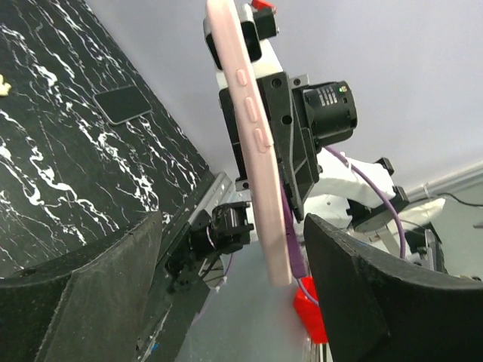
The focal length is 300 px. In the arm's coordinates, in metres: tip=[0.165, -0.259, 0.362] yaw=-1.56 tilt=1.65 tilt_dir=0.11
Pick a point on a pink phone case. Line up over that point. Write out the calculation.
Pink phone case: at (222, 15)
Going straight down, the gripper lands at: (232, 219)
Gap right in the picture ≈ -0.068 m
Gap up in the picture ≈ 0.037 m
Picture right, in the arm's axes = (cos(yaw), sin(yaw)) = (cos(-1.56), sin(-1.56)) = (0.011, -1.000)
Picture up, in the arm's axes = (-sin(yaw), cos(yaw)) = (1.000, 0.011)
Move = gap right * picture right + gap up * picture up = -0.068 * (0.011, -1.000) + 0.037 * (1.000, 0.011) = (0.036, 0.068) m
Target = tip + move = (0.165, -0.259) + (0.036, 0.068) = (0.201, -0.191) m
Distance to move = sqrt(0.036^2 + 0.068^2) = 0.077 m
Lined up before the move (within 0.02 m)? 0.077 >= 0.02, so no
